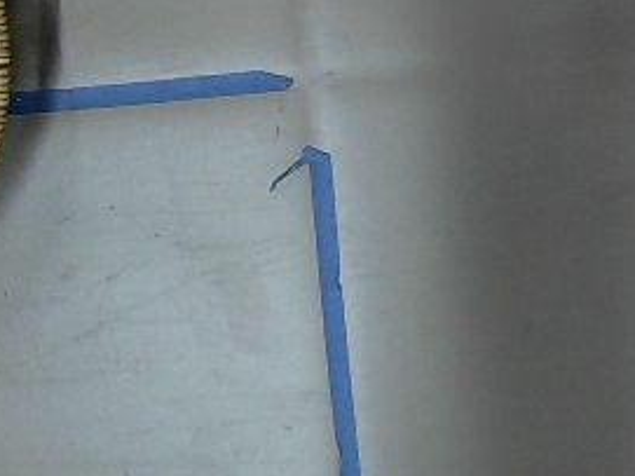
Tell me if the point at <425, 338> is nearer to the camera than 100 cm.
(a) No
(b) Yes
(b)
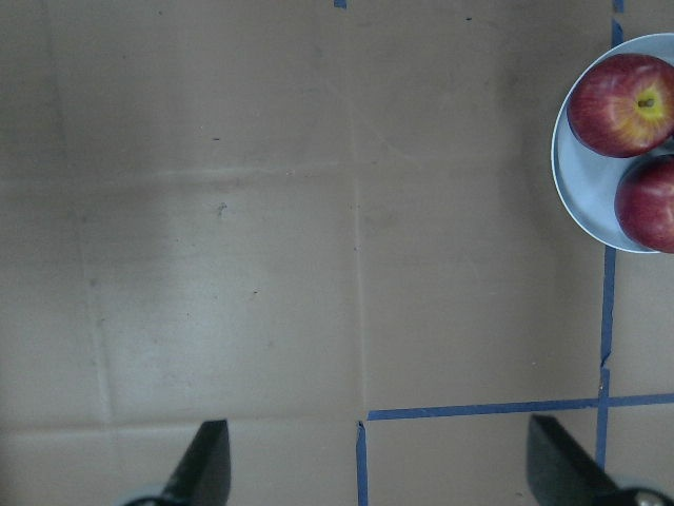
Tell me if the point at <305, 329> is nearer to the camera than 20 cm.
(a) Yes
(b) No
(b)
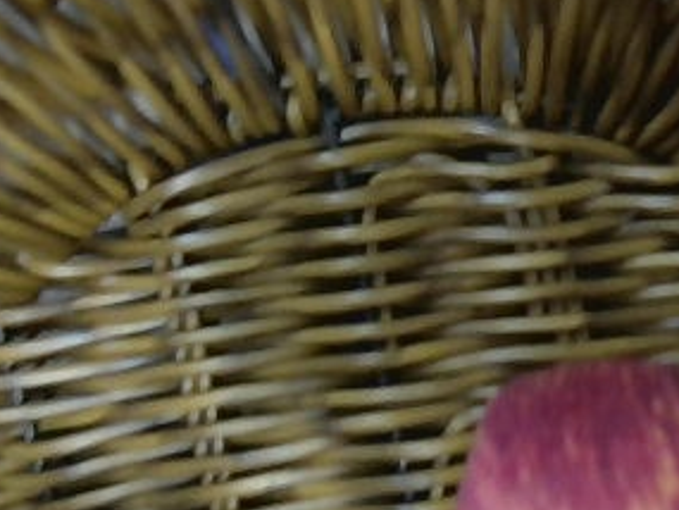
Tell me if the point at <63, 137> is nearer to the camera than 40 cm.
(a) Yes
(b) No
(a)
